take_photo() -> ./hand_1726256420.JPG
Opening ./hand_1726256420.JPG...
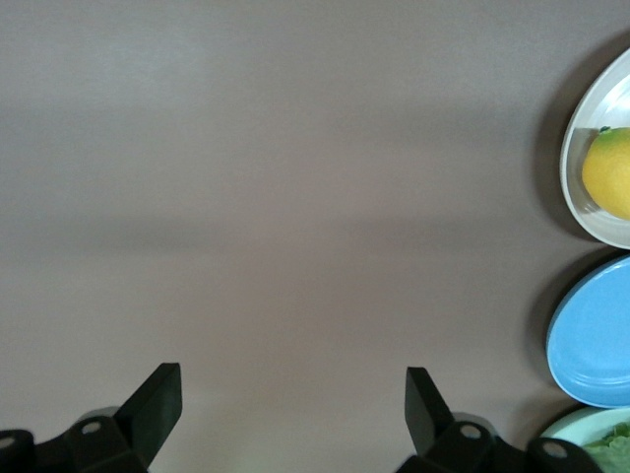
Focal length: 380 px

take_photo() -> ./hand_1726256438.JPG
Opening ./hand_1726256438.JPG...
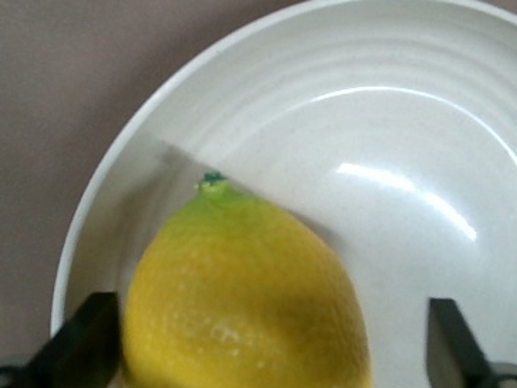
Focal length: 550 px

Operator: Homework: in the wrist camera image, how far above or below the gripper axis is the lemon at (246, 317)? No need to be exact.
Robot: up 22 millimetres
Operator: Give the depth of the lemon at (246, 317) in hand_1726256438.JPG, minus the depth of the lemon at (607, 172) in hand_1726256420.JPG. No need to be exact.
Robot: -188 millimetres
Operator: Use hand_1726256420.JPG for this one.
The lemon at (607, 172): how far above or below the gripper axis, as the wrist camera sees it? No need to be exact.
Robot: up 105 millimetres
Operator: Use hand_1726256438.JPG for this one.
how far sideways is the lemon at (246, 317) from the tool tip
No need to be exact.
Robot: left 3 millimetres
